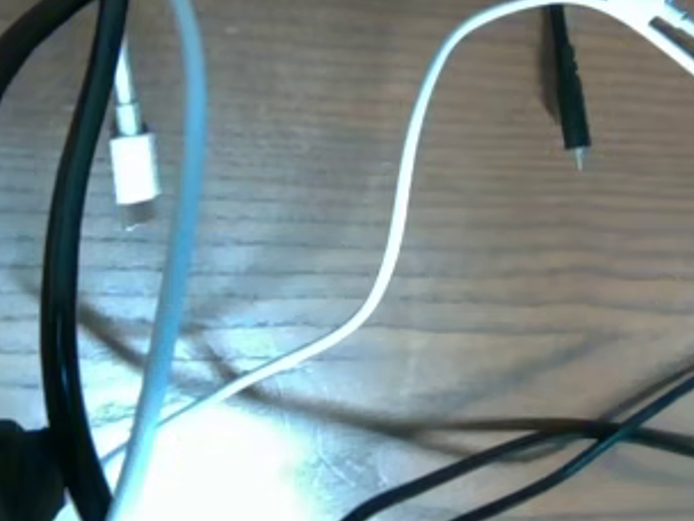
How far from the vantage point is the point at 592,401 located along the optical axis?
0.27 meters

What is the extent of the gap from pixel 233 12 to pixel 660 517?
0.25 metres

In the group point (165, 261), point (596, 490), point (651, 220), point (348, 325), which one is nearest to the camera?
point (165, 261)

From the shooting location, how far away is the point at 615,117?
0.769ft

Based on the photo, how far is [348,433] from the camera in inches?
9.50

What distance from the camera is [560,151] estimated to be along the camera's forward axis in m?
0.23

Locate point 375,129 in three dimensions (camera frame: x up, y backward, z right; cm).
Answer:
(3.8, -21.3, 0.9)

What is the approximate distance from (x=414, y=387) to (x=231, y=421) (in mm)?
58

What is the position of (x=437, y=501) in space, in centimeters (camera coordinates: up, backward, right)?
(-8.3, -26.0, 3.2)

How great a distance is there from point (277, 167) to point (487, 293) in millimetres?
81

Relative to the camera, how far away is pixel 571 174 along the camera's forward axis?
0.775 feet

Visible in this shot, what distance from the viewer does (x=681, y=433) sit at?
286 mm

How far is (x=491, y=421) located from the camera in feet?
0.84

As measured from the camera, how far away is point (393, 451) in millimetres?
249

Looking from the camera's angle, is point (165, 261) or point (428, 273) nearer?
point (165, 261)

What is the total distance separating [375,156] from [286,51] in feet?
0.13

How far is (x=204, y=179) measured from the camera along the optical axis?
0.668 feet

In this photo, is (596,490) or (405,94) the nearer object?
(405,94)

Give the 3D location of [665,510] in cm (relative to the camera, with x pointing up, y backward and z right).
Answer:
(-10.0, -29.6, 12.8)

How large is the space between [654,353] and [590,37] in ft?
0.39

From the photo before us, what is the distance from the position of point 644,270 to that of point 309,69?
140mm

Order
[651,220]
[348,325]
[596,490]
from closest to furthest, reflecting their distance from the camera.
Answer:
[348,325]
[651,220]
[596,490]

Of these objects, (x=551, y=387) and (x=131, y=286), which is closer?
(x=131, y=286)
